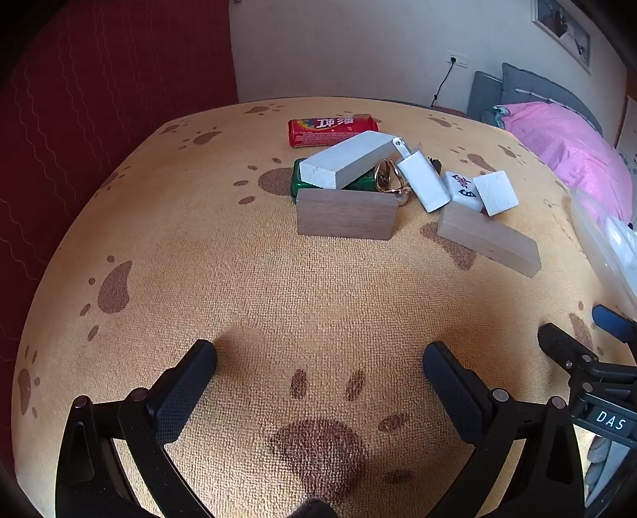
Q: Is the point at (385, 331) further away from the camera than the point at (440, 366)? Answer yes or no.
A: yes
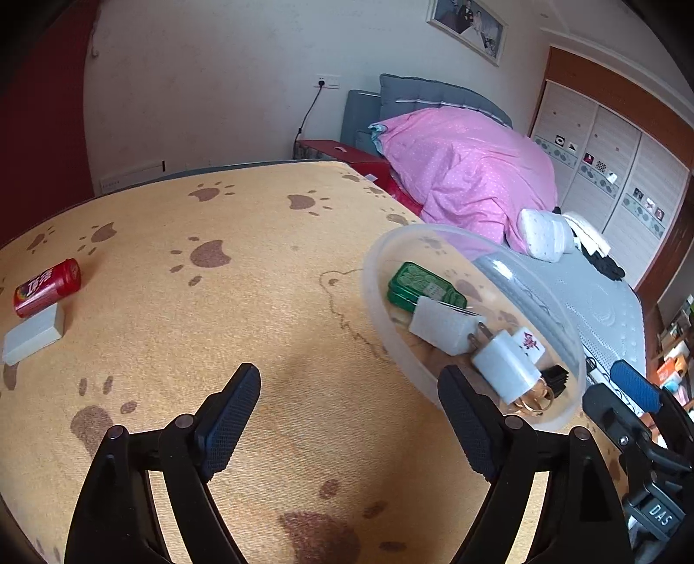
Q: Is the point at (240, 403) further away from the camera than the point at (539, 189)? Answer yes or no.
A: no
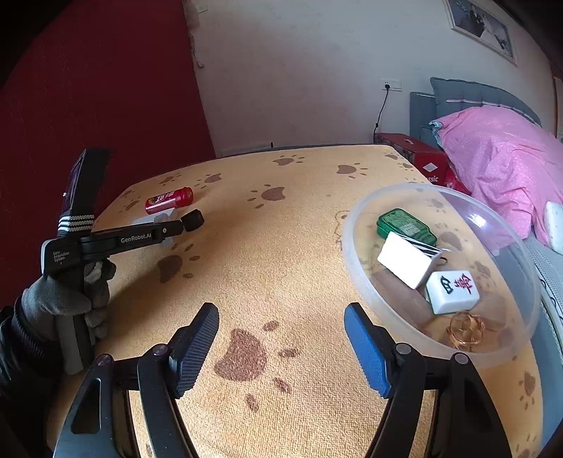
Q: Is the point at (170, 119) further away from the camera than the point at (362, 129)? Answer yes or no.
A: no
